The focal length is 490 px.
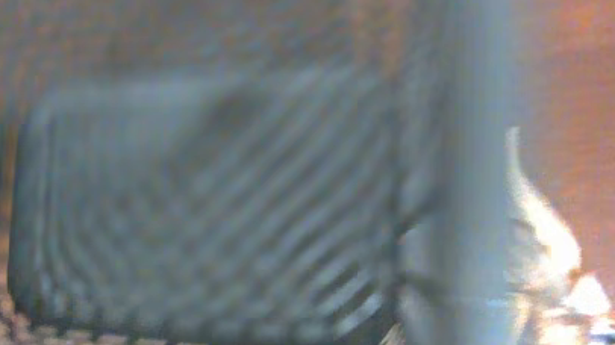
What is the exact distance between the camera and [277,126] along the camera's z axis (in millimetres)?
422

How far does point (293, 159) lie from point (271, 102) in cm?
5.4

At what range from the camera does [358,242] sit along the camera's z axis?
1.290ft

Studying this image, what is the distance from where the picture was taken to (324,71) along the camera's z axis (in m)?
0.424

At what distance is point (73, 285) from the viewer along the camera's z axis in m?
0.440

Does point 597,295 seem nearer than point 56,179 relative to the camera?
Yes

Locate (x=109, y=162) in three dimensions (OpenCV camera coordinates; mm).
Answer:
(-188, -9, 451)

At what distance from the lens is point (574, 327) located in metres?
0.334

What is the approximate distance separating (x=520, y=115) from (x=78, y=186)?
393 mm

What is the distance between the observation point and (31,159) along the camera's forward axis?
0.470 meters

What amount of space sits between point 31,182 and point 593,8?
514mm

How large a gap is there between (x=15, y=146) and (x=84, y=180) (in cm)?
8.7

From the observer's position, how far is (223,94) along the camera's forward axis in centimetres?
43.7

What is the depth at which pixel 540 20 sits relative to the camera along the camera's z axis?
41.1 centimetres

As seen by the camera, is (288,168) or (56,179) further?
(56,179)

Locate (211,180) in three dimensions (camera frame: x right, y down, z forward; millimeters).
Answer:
(-85, 8, 427)

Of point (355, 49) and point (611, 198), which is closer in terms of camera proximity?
point (611, 198)

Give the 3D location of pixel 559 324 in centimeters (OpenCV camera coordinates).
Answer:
(16.4, 10.0, 33.3)

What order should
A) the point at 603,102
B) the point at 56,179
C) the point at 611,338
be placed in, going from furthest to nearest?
1. the point at 56,179
2. the point at 603,102
3. the point at 611,338

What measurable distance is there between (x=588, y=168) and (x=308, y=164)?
0.208m

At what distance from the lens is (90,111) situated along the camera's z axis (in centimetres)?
46.4

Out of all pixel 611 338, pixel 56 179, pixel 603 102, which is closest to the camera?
pixel 611 338

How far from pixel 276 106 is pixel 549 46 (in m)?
0.218
